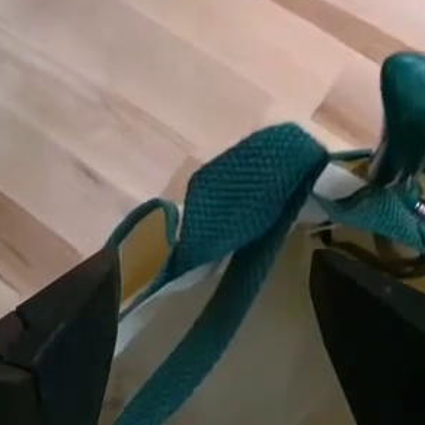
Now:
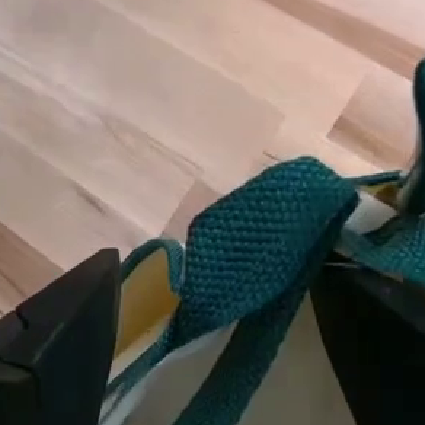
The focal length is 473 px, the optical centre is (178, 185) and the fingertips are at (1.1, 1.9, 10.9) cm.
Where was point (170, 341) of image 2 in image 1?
[168, 273]
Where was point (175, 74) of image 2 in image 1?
[171, 57]
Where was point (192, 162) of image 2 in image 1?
[185, 139]
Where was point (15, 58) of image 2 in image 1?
[17, 37]
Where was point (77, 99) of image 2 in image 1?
[77, 76]
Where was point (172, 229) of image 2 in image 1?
[167, 195]
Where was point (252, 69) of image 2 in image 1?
[243, 54]
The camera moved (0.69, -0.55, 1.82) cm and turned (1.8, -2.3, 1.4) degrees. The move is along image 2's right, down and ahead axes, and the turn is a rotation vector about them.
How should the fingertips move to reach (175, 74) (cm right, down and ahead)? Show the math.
In image 1: (171, 57)
Lens distortion: small
Corrected for the turn = (171, 57) rotated by (-1.8, 2.3, -1.4) degrees = (187, 73)
Parallax in x = 187 - 175 = 12 px
Pixels from centre = 187 - 178 = 9 px
Depth = (focal length * move right - pixels from centre * move ahead) / parallax = (473 * 0.69 - 9 * 1.82) / 12 = (326.37 - 16.38) / 12 = 309.99 / 12 = 25.8 cm
Right of the camera = (x - centre x) * depth / focal length = (175 - 178) * 25.8 / 473 = -0.2 cm
Down from the camera = (y - centre y) * depth / focal length = (74 - 185) * 25.8 / 473 = -6.1 cm
From the fingertips = (right, down, depth) - fingertips = (-0.2, -6.1, 25.8) - (1.1, 1.9, 10.9) = (-1.3, -8.0, 14.9) cm
Would the fingertips close on that exact spot? no
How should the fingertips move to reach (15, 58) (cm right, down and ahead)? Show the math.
In image 1: (17, 37)
Lens distortion: small
Corrected for the turn = (17, 37) rotated by (-1.8, 2.3, -1.4) degrees = (36, 59)
Parallax in x = 36 - 15 = 21 px
Pixels from centre = 36 - 178 = -142 px
Depth = (focal length * move right - pixels from centre * move ahead) / parallax = (473 * 0.69 - (-142) * 1.82) / 21 = (326.37 - (-258.44)) / 21 = 584.81 / 21 = 27.8 cm
Right of the camera = (x - centre x) * depth / focal length = (15 - 178) * 27.8 / 473 = -9.6 cm
Down from the camera = (y - centre y) * depth / focal length = (58 - 185) * 27.8 / 473 = -7.5 cm
From the fingertips = (right, down, depth) - fingertips = (-9.6, -7.5, 27.8) - (1.1, 1.9, 10.9) = (-10.7, -9.4, 16.9) cm
Would the fingertips close on that exact spot? no
